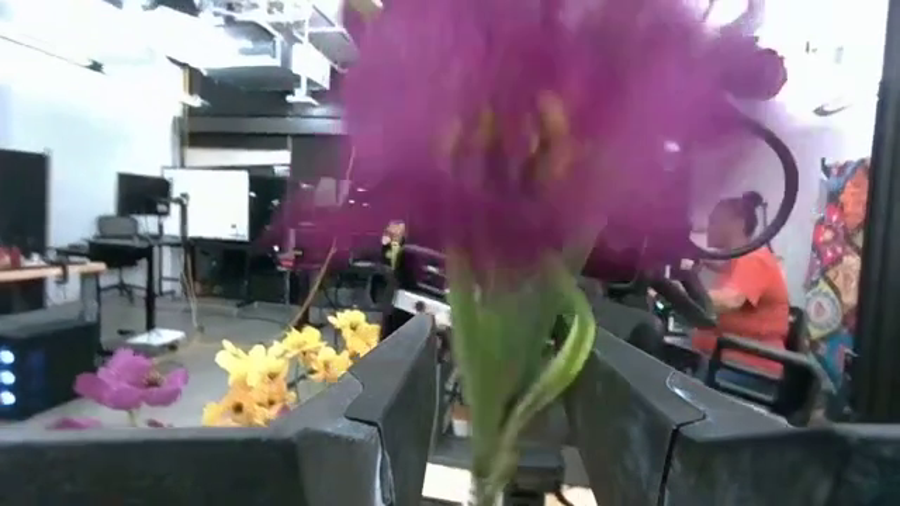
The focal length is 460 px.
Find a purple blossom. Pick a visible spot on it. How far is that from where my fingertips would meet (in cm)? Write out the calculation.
Where the fingertips would meet: pixel (496, 336), depth ≈ 11.0 cm
Purple blossom: pixel (127, 385), depth ≈ 20.5 cm
Ahead = object depth − fingertip depth = 20.5 − 11.0 = 9.5 cm
Right of the fingertips ≈ -15.9 cm
Down from the fingertips ≈ 3.9 cm
Total distance = √(ahead² + right² + down²) = √(9.5² + (-15.9)² + 3.9²) = 18.9 cm
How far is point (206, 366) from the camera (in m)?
3.49
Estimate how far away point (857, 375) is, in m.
0.48
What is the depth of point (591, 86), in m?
0.07
